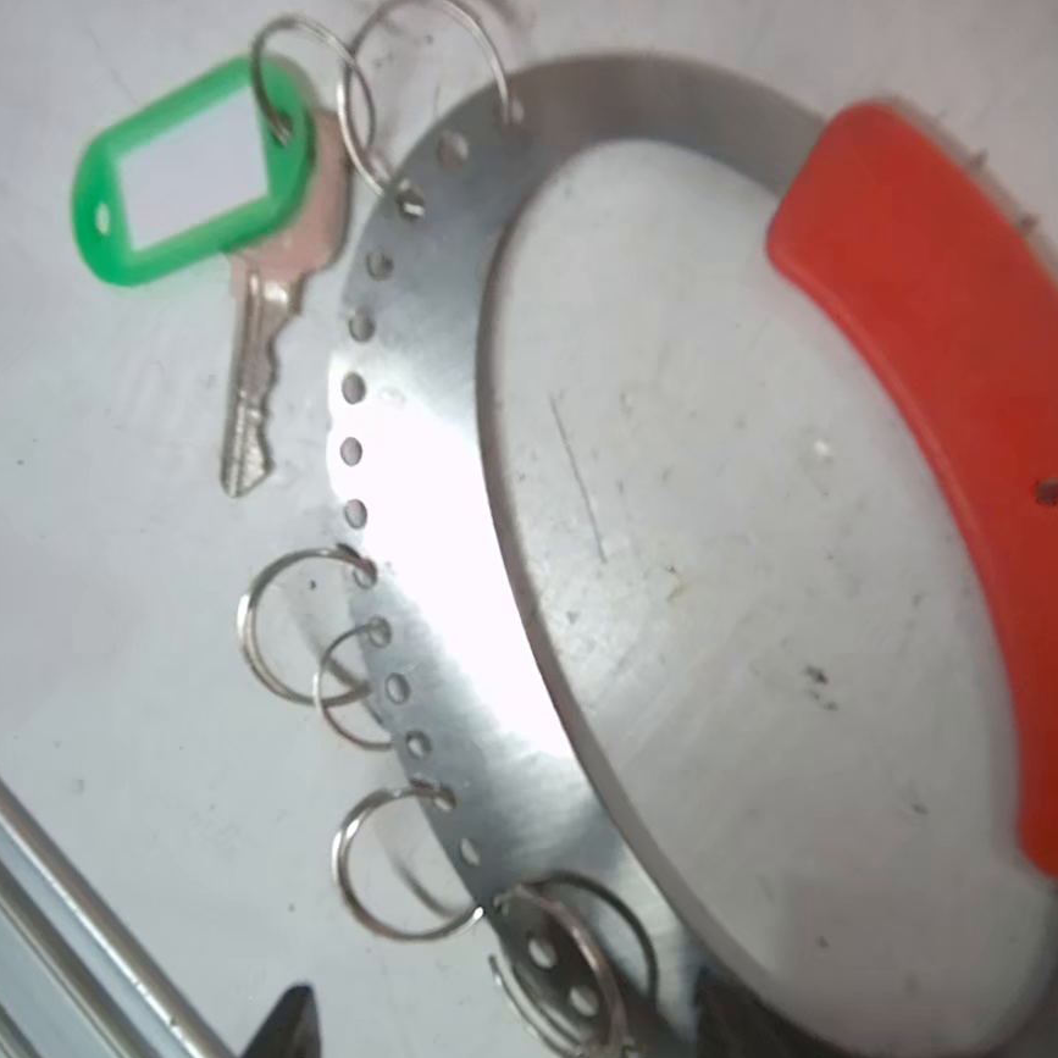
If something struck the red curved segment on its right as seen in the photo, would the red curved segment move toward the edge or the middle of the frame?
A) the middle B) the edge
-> A
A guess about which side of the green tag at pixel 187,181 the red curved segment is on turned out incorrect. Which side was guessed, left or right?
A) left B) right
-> A
